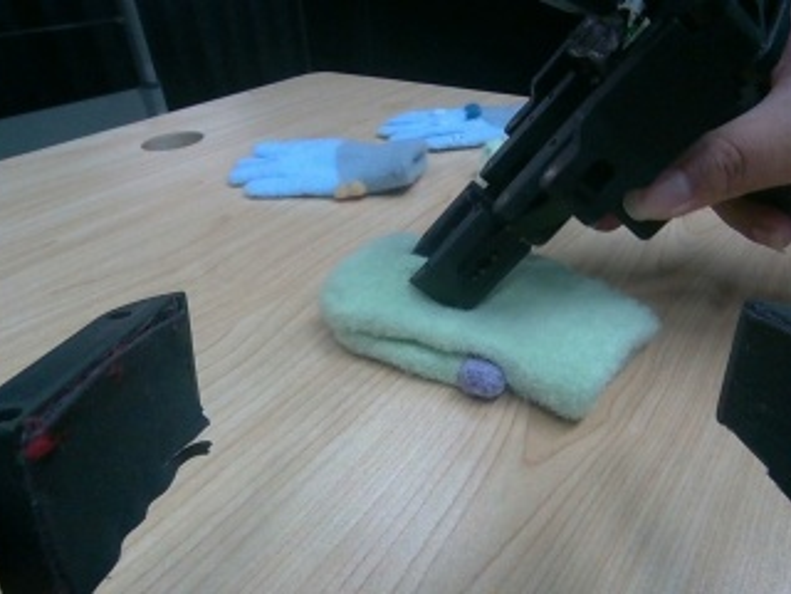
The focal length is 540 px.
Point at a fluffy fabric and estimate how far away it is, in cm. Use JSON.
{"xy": [554, 327], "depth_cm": 17.9}
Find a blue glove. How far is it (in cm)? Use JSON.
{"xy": [332, 167], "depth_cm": 33.7}
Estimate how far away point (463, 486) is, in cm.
15.3
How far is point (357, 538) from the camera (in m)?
0.141
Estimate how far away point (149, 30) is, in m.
1.429
